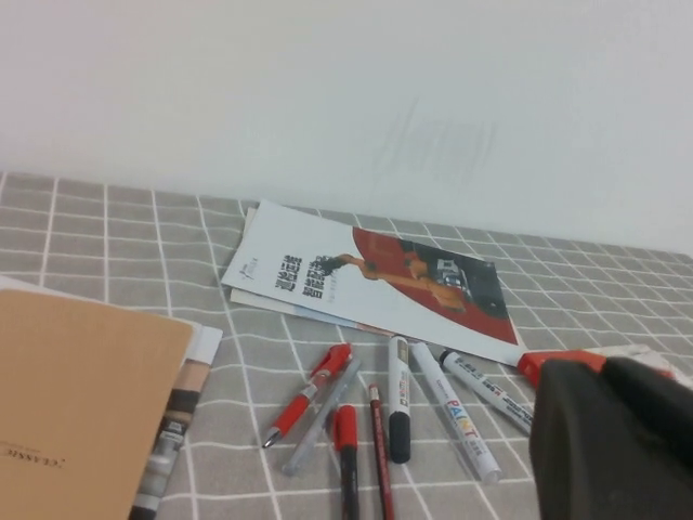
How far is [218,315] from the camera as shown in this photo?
0.55 metres

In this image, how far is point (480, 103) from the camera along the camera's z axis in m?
0.79

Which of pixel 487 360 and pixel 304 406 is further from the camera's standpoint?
pixel 487 360

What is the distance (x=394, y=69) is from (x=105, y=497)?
547 millimetres

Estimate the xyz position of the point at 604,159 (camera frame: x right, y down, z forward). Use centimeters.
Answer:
(35.6, -14.8, 88.8)

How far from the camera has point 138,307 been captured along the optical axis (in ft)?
1.74

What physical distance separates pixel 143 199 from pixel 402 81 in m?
0.32

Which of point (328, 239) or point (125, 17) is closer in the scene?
point (125, 17)

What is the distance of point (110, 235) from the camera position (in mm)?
619

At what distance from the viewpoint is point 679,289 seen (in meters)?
0.88

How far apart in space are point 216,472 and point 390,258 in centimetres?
38.1

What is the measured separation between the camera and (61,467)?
14.13 inches

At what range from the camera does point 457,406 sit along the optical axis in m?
0.50

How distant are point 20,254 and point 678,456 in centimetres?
56.4

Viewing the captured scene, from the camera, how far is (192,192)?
2.462 ft

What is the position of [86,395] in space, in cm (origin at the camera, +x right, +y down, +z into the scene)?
(-15.7, 7.8, 41.0)

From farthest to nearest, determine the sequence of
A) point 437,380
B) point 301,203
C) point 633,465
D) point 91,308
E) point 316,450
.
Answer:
point 301,203, point 437,380, point 91,308, point 316,450, point 633,465

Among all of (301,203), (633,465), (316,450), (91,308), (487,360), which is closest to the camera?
(633,465)

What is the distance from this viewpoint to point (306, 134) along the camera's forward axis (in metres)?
0.75

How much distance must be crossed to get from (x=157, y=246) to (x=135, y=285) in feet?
0.25

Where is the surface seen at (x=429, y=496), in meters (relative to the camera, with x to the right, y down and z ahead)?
(0.058, 0.148, 0.430)

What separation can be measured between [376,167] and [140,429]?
489 mm

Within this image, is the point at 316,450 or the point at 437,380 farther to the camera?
the point at 437,380
